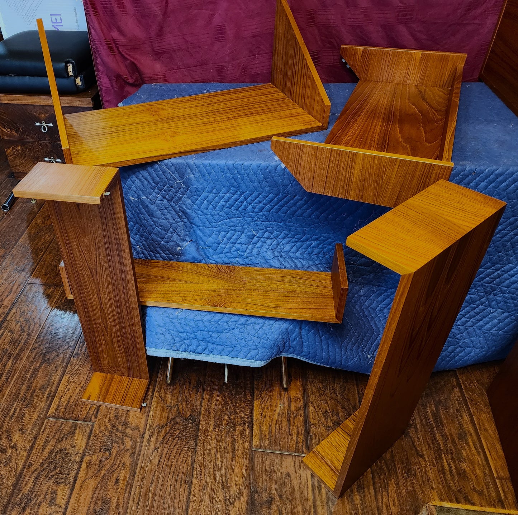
the horizontal wooden plank @ (x=185, y=125) length estimate - 0.71m
the vertical teak side panel @ (x=412, y=347) length estimate - 0.78m
the vertical teak side panel @ (x=412, y=347) / the horizontal wooden plank @ (x=185, y=125) distance - 0.93m
the horizontal wooden plank @ (x=185, y=125) vs the vertical teak side panel @ (x=412, y=347) farther - the horizontal wooden plank
